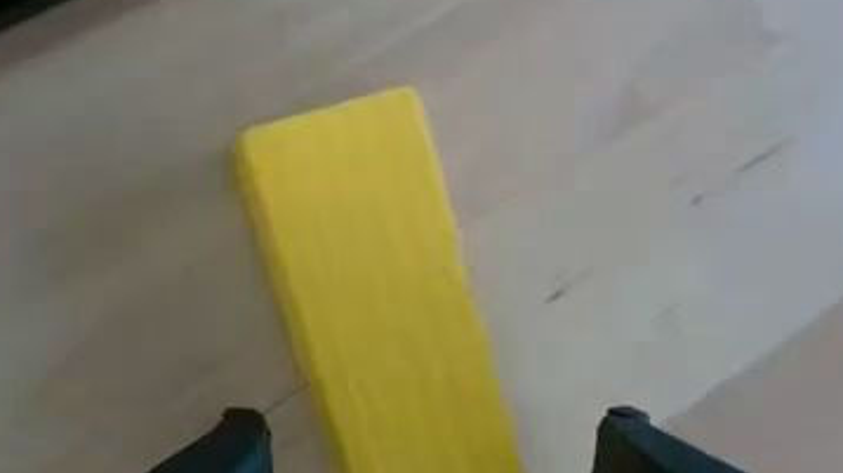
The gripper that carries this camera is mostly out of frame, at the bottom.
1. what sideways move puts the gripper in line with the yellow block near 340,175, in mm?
12 to the left
